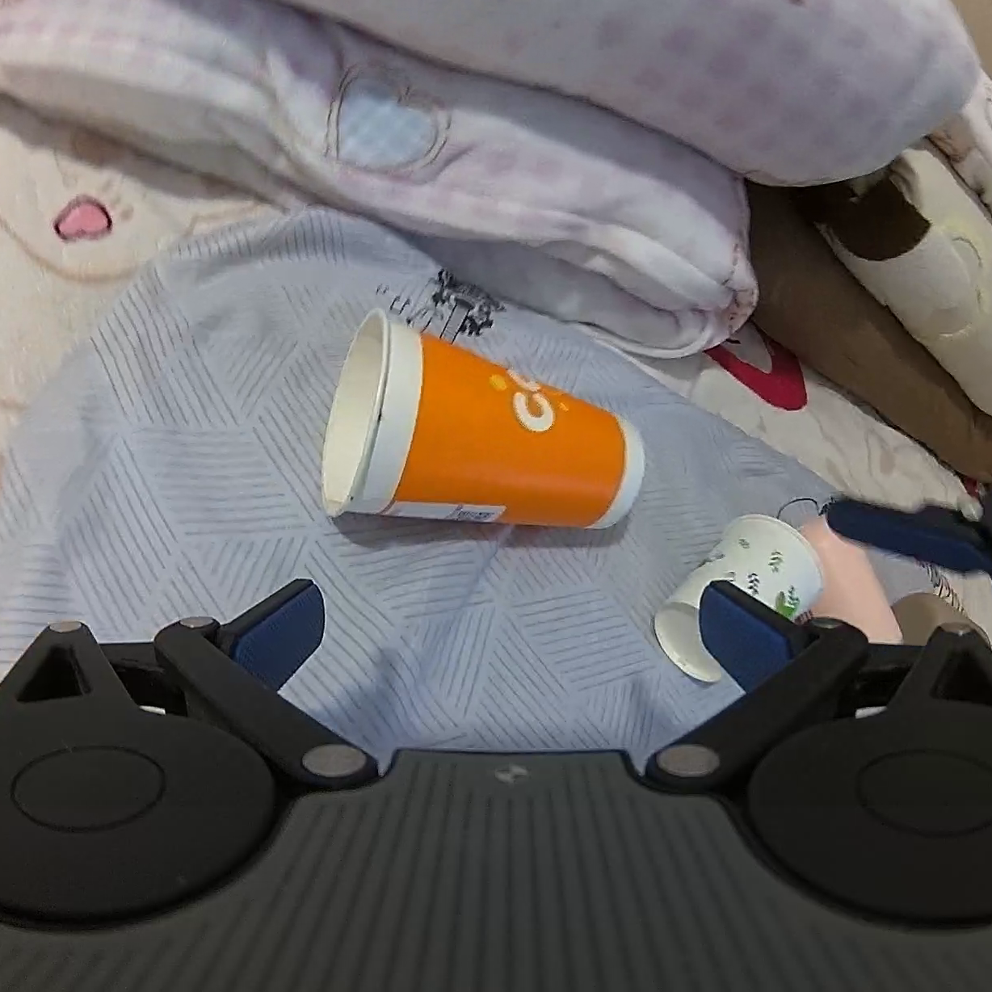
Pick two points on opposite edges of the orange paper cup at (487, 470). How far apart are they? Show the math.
True span ≈ 14.6 cm
Opposite edges: (331, 403), (612, 525)
Apparent span = √((612 − 331)² + (525 − 403)²) = 306 px
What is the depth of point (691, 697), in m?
0.304
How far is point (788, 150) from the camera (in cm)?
29.5
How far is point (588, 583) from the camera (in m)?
0.309
